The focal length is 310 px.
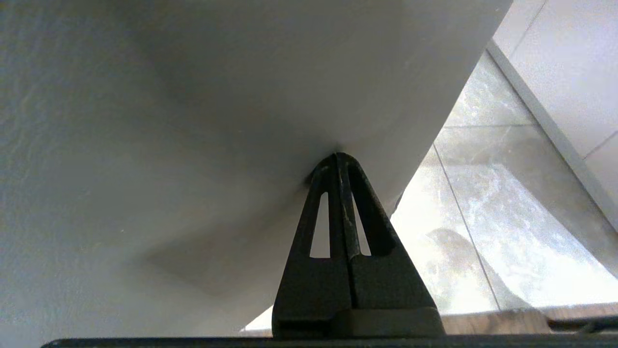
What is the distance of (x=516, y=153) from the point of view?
3.464 ft

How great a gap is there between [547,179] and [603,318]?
0.507 m

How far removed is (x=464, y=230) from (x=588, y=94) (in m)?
0.534

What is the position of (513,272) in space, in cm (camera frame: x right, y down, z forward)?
(53.3, 25.4, 81.3)

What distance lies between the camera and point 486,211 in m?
0.918

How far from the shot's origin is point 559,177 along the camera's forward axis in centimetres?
100.3

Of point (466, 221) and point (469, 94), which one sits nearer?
point (466, 221)

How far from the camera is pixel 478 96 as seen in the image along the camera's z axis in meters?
1.218

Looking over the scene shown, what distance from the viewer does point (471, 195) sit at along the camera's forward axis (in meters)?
0.948

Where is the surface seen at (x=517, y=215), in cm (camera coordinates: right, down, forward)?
(60.9, 11.8, 91.5)

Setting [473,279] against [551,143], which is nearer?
[473,279]

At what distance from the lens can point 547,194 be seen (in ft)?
3.163

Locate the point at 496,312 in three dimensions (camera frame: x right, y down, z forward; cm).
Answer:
(45.0, 33.4, 75.3)

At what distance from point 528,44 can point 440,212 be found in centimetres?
73.1

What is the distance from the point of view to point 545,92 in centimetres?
104.3

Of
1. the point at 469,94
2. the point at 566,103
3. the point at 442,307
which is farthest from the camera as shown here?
the point at 469,94

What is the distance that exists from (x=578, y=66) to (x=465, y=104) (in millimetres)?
341

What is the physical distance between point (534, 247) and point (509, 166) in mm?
284

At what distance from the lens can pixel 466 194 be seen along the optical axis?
3.117 ft

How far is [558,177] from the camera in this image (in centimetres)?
100.0

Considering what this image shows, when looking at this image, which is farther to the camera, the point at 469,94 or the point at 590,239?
the point at 469,94

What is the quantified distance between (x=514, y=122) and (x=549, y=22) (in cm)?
33.1

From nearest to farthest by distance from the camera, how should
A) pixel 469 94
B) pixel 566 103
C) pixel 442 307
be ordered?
pixel 442 307 → pixel 566 103 → pixel 469 94
